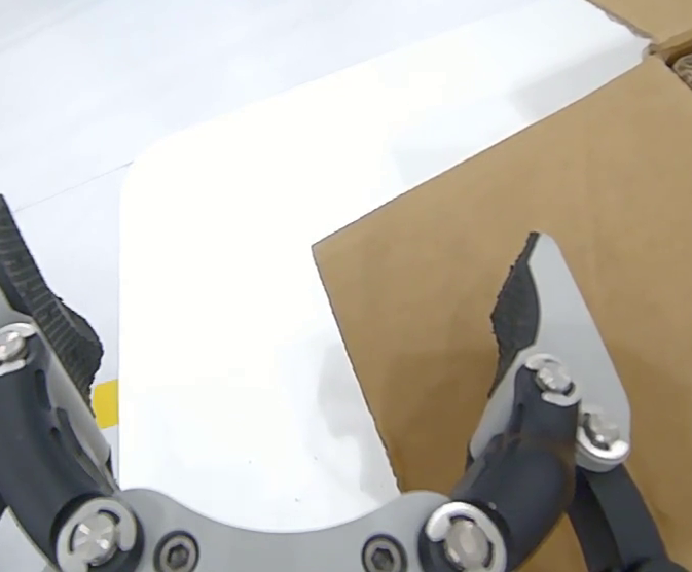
- From the camera's point of view, is point (88, 127) more than 59 centimeters away?
A: No B: Yes
- B
- Need the closer of point (23, 18) and point (341, 424) to the camera.
A: point (23, 18) B: point (341, 424)
- B
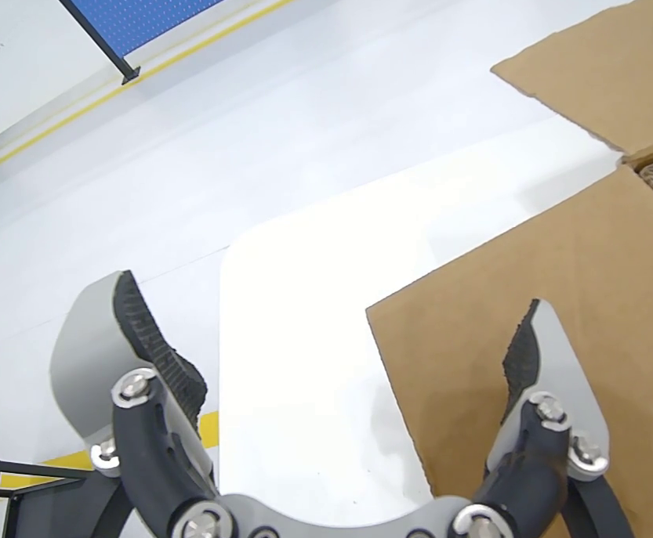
- From the camera's point of view, is point (303, 496) more than 60 centimeters away?
A: Yes B: No
- B
- Need the closer of point (596, 153) and point (297, 29) to the camera.
A: point (297, 29) B: point (596, 153)
- B
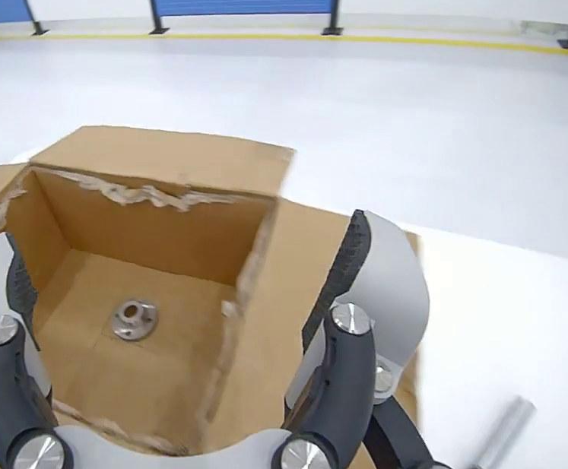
- From the camera's point of view, is point (264, 111) more than 420 centimeters away?
A: Yes B: No
- B
- Need the closer of point (96, 365) and point (545, 290) to the camera.
A: point (545, 290) B: point (96, 365)
- B
